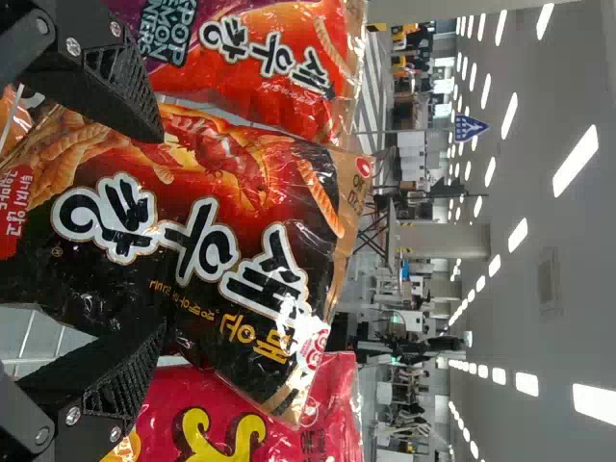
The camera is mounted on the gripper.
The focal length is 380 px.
the spot at (311, 225) z-depth (mm) = 203
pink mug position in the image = no pink mug in view
spicy shrimp crackers visible = true
the spot at (227, 423) → the spot at (209, 71) length (mm) = 215
